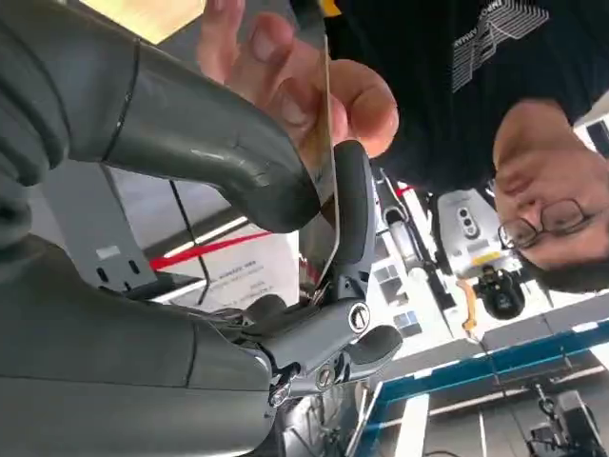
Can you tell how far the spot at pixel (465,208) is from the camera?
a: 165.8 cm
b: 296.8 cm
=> a
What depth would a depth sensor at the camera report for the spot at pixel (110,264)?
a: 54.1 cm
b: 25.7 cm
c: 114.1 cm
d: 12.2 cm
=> c
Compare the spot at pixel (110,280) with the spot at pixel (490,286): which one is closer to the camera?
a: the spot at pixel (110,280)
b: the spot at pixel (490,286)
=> a
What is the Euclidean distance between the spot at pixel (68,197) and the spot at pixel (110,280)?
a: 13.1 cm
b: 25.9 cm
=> b
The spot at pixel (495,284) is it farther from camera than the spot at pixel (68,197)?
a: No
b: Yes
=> b
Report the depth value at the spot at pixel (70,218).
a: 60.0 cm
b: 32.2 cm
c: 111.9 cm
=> c
